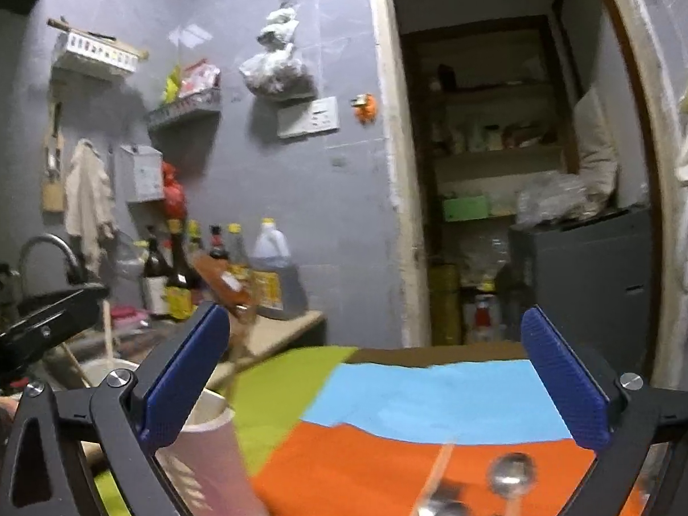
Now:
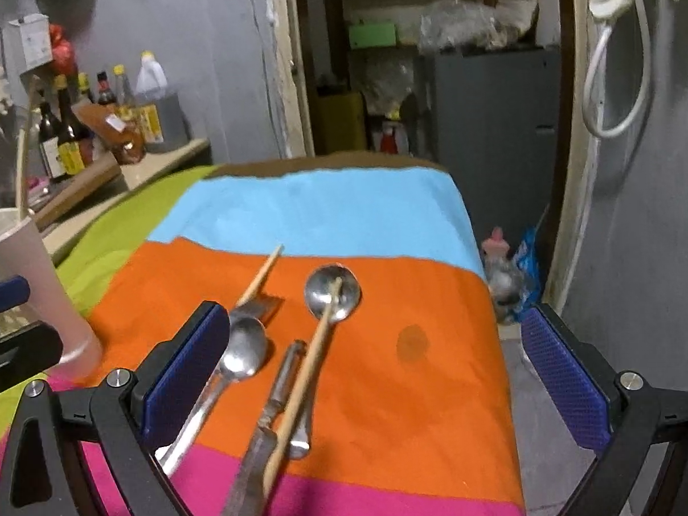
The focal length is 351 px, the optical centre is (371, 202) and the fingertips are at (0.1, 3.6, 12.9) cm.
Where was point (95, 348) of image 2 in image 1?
out of view
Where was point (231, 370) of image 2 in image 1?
out of view
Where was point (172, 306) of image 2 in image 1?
[353, 490]
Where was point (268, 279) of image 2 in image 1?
[450, 467]
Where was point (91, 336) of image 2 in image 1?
[265, 511]
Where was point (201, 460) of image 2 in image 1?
out of view
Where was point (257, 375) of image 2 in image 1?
out of view
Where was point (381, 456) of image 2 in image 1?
out of view
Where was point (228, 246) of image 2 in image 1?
[396, 433]
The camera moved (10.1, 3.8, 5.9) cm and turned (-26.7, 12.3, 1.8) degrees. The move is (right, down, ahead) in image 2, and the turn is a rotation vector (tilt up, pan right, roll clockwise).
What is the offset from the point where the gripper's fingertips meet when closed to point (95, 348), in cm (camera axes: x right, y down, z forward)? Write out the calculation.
Same point in image 1: out of view, so can't triangulate
Depth ≈ 20.3 cm
Right of the camera ≈ -22.7 cm
Down from the camera ≈ 12.1 cm
Offset = (right, down, depth) − fingertips = (-22.7, 12.1, 20.3) − (0.1, 3.6, 12.9) = (-22.8, 8.5, 7.4) cm
If I closed now, would that point be between the fingertips? no
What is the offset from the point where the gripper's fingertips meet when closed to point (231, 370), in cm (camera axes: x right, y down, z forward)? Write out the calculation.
Same point in image 1: out of view, so can't triangulate
Depth ≈ 19.7 cm
Right of the camera ≈ -9.1 cm
Down from the camera ≈ 11.0 cm
Offset = (right, down, depth) − fingertips = (-9.1, 11.0, 19.7) − (0.1, 3.6, 12.9) = (-9.2, 7.4, 6.8) cm
If I closed now, would that point be between the fingertips? no
